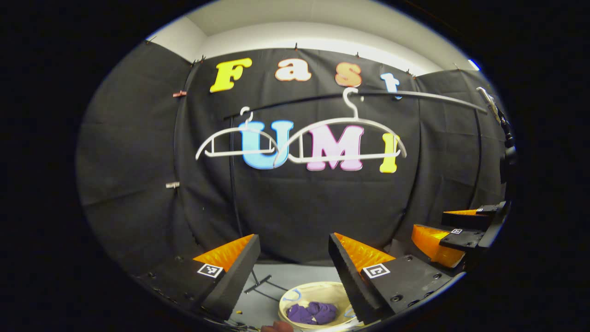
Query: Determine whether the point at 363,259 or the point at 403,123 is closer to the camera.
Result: point at 363,259
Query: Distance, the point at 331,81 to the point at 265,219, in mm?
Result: 1103
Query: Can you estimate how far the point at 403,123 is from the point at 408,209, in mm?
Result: 765
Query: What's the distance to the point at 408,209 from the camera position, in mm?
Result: 868
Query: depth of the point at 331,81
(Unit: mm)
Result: 792
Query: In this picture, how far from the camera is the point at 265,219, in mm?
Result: 879
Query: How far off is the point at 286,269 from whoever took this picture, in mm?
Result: 901
